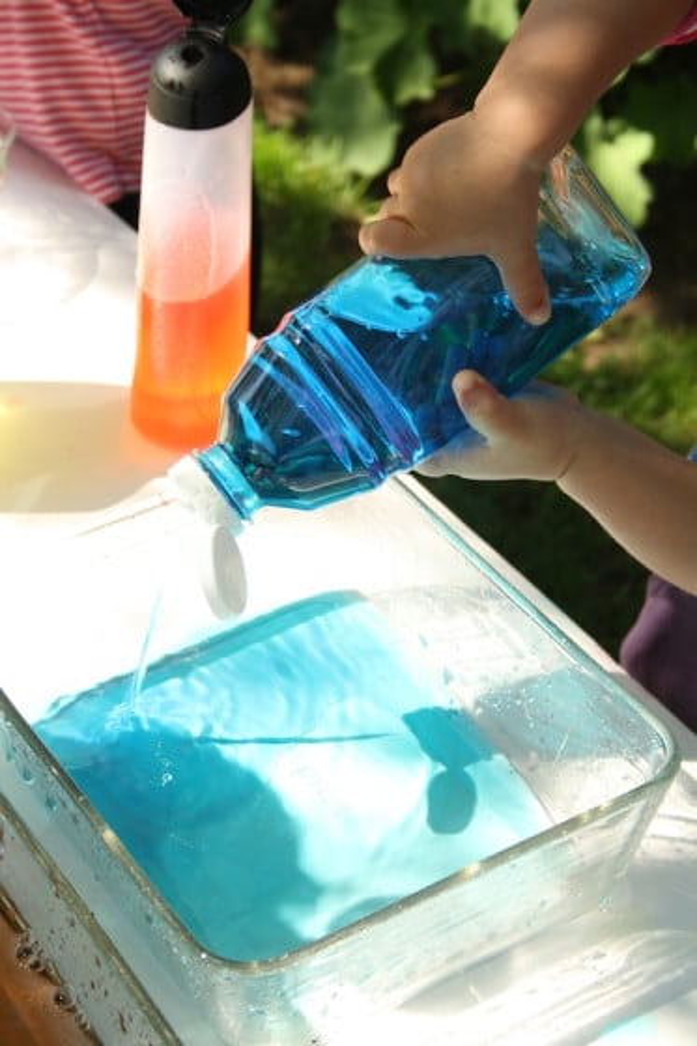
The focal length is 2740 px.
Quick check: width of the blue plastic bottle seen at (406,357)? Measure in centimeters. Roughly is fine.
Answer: about 8 cm
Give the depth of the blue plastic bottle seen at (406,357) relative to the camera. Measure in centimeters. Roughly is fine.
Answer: about 113 cm
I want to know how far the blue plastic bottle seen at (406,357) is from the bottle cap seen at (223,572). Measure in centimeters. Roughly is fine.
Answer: about 12 cm
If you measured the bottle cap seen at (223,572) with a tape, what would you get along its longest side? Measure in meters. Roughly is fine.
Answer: about 0.04 m
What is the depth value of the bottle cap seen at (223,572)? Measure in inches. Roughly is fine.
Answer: about 44 in
